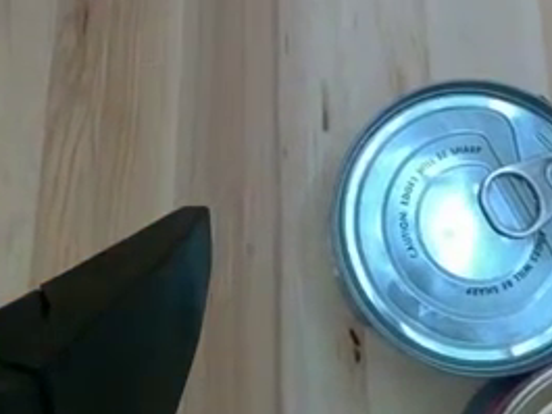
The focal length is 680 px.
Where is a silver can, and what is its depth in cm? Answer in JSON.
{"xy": [475, 227], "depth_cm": 19.6}
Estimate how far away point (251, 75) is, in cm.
23.4
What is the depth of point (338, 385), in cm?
20.8
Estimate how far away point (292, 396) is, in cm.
20.6
